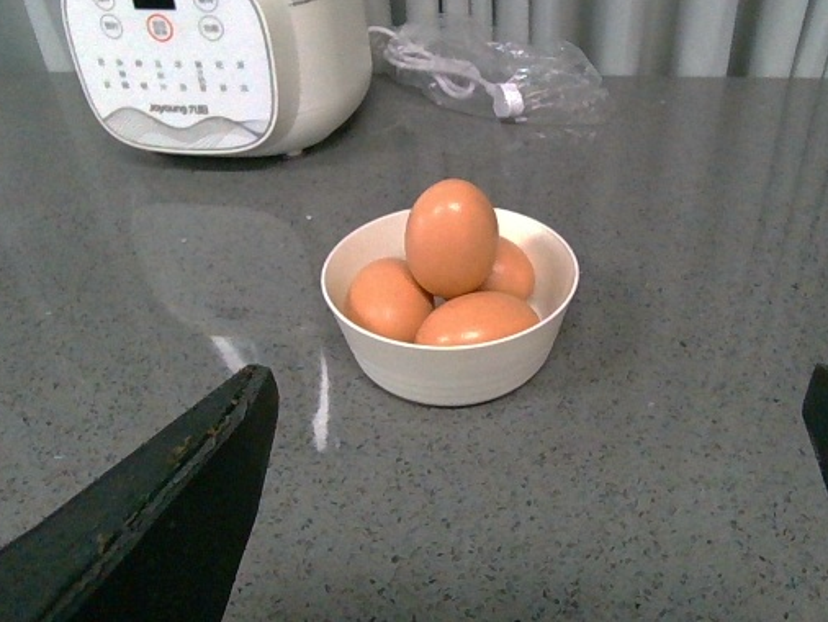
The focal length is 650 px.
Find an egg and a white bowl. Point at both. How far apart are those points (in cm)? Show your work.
Egg: pixel (450, 228), depth ≈ 27.8 cm
White bowl: pixel (480, 372), depth ≈ 27.1 cm
Difference in the image plane ≈ 6.1 cm
Depth difference = 27.8 - 27.1 = 0.7 cm
Distance = √(difference in the image plane² + depth difference²) = √(6.1² + 0.7²) = 6.1 cm
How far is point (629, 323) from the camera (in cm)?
34.2
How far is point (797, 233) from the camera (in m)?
0.420
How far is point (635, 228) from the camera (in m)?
0.427
